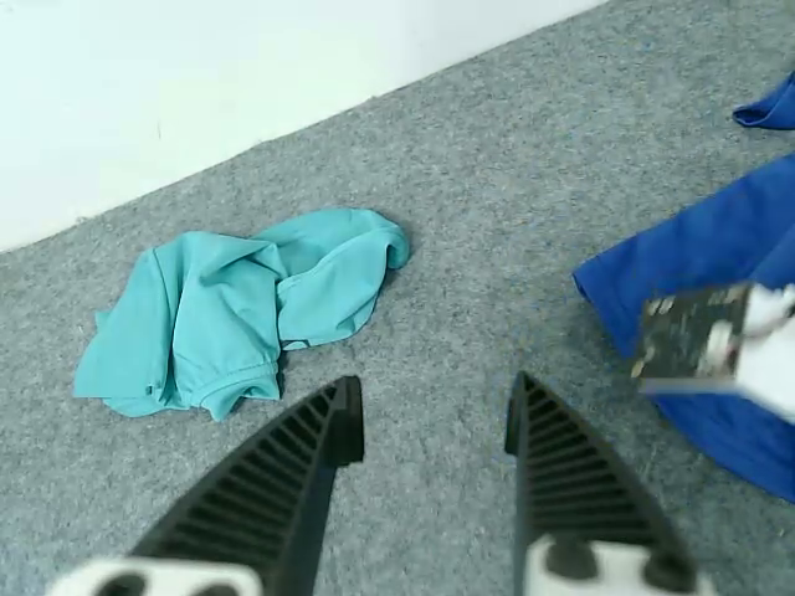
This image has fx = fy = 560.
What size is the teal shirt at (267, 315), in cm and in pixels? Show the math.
Physical size: about 21.7 cm
Edge pixels: (88, 344), (376, 298)
Apparent size = sqrt((376 - 88)^2 + (344 - 298)^2) = 292 px
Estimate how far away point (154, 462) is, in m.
0.385
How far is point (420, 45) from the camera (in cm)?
45.5
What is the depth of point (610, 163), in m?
0.392
